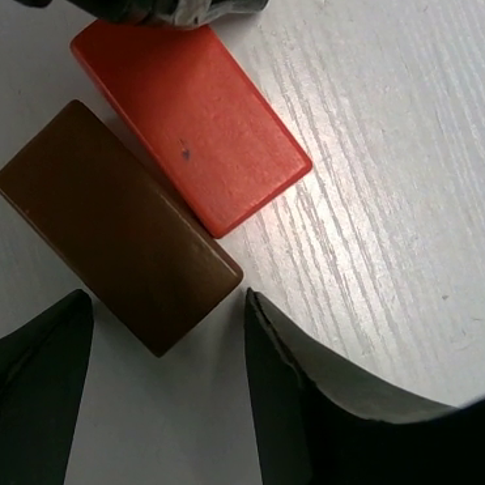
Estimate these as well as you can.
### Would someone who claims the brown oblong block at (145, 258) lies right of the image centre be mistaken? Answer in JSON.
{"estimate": "yes"}

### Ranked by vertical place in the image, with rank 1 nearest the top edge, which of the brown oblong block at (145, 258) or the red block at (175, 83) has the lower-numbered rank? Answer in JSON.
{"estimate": "the red block"}

